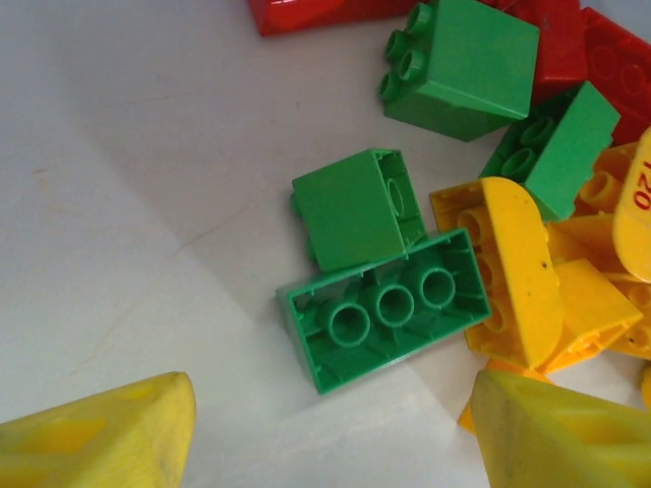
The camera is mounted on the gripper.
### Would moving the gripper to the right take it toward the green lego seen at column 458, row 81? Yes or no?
Yes

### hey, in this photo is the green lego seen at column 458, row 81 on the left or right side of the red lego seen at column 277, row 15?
Right

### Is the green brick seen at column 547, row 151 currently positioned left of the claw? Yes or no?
No

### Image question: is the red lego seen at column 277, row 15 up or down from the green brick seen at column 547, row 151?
Up

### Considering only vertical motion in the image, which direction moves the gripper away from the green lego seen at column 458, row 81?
Down

